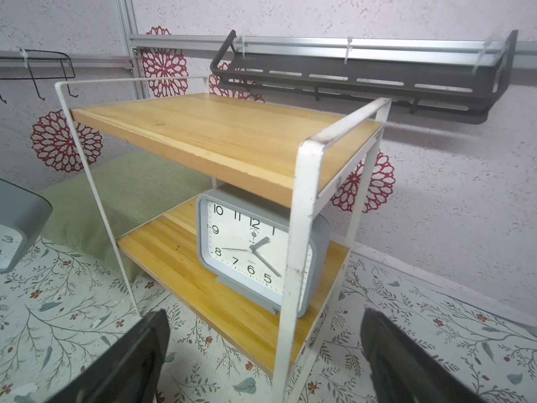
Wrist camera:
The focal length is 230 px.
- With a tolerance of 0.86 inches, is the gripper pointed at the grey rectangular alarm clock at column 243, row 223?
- No
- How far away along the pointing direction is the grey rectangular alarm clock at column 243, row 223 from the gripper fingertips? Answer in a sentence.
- To be level with the grey rectangular alarm clock at column 243, row 223, the gripper must still advance 14.7 centimeters.
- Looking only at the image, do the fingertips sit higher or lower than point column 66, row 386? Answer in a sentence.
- In the image, the fingertips appear higher than point column 66, row 386.
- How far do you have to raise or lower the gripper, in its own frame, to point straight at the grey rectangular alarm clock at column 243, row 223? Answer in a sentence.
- The TCP, moving up or down in the gripper's frame to center on the grey rectangular alarm clock at column 243, row 223, needs to go 4.6 centimeters down.
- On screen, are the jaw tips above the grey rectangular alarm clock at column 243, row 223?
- No.
